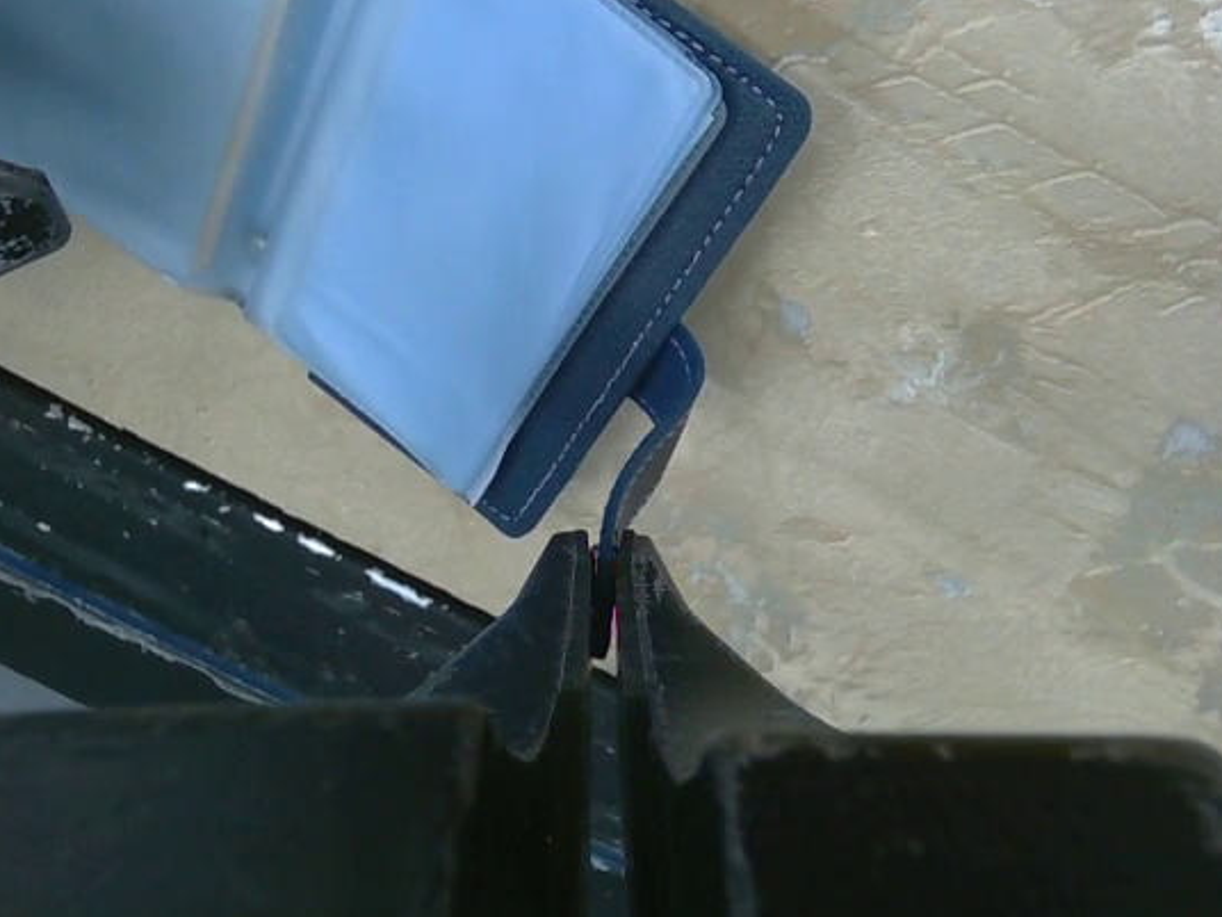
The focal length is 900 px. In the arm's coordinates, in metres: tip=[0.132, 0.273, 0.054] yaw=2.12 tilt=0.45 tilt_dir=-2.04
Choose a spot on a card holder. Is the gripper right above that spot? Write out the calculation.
Card holder: pixel (621, 336)
Spot straight below the gripper: (661, 434)
Gap right in the image ≈ -0.003 m
Gap up in the image ≈ 0.030 m
Image right, in the arm's axes = (cos(yaw), sin(yaw)) = (cos(2.12), sin(2.12)) = (-0.522, 0.853)
Image up, in the arm's axes = (-sin(yaw), cos(yaw)) = (-0.853, -0.522)
Move = gap right × image right + gap up × image up = -0.003 × (-0.522, 0.853) + 0.030 × (-0.853, -0.522) = (-0.024, -0.018) m
New position = tip + move = (0.132, 0.273) + (-0.024, -0.018) = (0.108, 0.255) m
Distance to move = √((-0.024)² + (-0.018)²) = 0.030 m
Lined up (within 0.02 m)? 0.030 ≥ 0.02, so no
